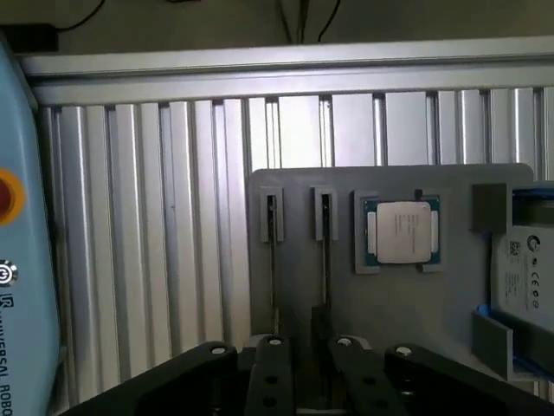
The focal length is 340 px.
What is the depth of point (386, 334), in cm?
24.8
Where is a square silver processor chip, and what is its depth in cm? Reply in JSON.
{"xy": [404, 223], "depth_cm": 23.2}
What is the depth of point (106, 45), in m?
1.10
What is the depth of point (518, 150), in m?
0.25
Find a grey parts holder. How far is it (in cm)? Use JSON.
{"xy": [401, 303], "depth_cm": 24.7}
